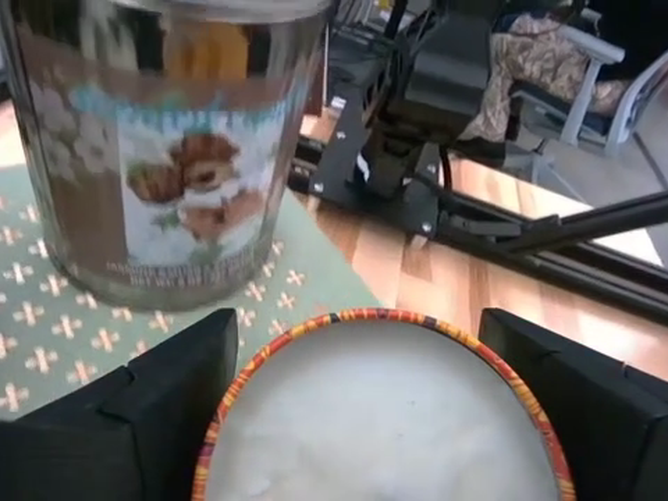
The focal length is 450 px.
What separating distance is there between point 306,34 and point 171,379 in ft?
0.256

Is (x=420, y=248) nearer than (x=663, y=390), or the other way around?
(x=663, y=390)

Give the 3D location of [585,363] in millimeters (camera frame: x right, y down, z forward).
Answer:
(42, 19, 76)

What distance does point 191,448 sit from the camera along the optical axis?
0.078 metres

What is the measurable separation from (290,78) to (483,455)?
88 mm

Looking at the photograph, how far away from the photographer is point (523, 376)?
3.47 inches

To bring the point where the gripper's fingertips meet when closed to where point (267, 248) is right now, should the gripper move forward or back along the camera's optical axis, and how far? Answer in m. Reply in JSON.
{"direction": "forward", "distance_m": 0.047}

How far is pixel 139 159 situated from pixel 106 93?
0.015 metres

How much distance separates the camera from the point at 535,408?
8.0cm

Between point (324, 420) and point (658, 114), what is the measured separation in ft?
14.883

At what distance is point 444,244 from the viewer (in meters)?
0.453

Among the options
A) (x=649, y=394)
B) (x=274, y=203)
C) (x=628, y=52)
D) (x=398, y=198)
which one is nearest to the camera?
(x=649, y=394)

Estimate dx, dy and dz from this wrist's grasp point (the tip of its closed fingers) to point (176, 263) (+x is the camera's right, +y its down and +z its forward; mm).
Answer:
(-51, -17, 15)

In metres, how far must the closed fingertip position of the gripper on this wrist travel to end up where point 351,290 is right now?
0.057

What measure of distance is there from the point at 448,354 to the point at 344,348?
20 millimetres

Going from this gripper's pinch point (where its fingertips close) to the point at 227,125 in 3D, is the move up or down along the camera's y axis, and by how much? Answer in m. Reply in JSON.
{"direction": "up", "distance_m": 0.048}

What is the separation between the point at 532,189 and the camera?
0.589 m

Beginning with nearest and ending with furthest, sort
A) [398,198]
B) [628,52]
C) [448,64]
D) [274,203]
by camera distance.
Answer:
[274,203] → [448,64] → [398,198] → [628,52]

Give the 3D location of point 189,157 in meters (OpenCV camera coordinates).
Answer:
(-0.033, -0.021, 0.101)

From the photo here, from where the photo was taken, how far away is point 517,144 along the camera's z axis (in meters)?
2.177

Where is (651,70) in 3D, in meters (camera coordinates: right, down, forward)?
(1.150, -0.653, 1.658)

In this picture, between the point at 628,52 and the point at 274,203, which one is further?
the point at 628,52

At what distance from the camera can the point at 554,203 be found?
0.574 m

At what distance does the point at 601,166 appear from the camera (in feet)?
8.046

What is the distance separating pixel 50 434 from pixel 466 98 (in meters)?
0.355

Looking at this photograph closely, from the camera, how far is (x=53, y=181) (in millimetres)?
110

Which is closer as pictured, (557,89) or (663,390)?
(663,390)
